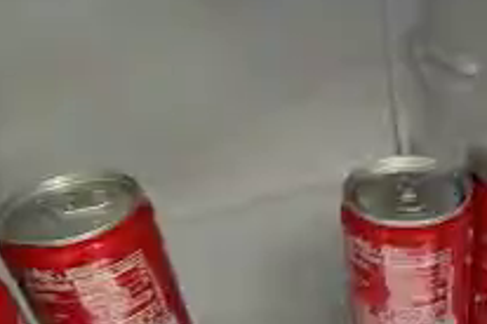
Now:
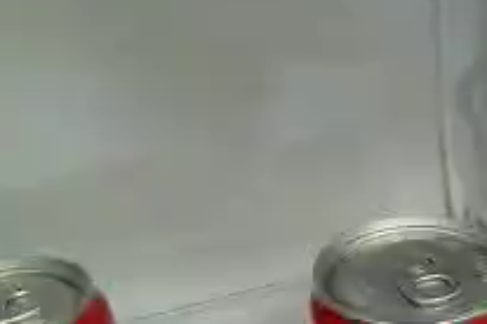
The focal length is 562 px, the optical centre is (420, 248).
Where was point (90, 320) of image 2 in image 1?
[144, 209]
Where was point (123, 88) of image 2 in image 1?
[132, 41]
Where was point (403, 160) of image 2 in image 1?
[359, 101]
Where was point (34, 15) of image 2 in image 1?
out of view
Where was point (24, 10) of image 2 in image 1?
out of view
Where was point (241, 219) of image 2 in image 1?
[227, 147]
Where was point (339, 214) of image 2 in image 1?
[307, 145]
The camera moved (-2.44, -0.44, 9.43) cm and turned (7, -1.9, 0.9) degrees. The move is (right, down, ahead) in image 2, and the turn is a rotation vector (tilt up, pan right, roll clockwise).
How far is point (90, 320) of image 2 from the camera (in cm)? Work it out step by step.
Match in image 1: (144, 209)
Lens distortion: small
Without the rotation = (144, 209) rotated by (-7, 1.9, -0.9) degrees = (167, 282)
Disparity in x = 167 - 90 = 77 px
Pixels from centre = 167 - 420 = -253 px
Depth = (focal length * move right - pixels from centre * move ahead) / disparity = (562 * (-2.44) - (-253) * 9.43) / 77 = (-1371.28 - (-2385.79)) / 77 = 1014.51 / 77 = 13.2 cm
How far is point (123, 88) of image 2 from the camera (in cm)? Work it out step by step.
Match in image 1: (132, 41)
Lens distortion: small
Without the rotation = (132, 41) rotated by (-7, 1.9, -0.9) degrees = (162, 123)
Disparity in x = 162 - 123 = 39 px
Pixels from centre = 162 - 420 = -258 px
Depth = (focal length * move right - pixels from centre * move ahead) / disparity = (562 * (-2.44) - (-258) * 9.43) / 39 = (-1371.28 - (-2432.94)) / 39 = 1061.66 / 39 = 27.2 cm
